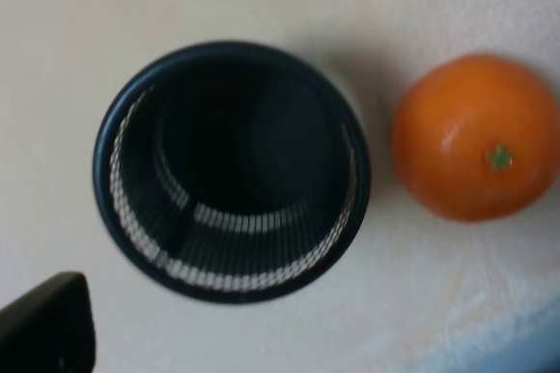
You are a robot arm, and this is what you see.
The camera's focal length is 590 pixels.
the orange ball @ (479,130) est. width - 7.1 cm
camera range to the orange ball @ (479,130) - 23.6 cm
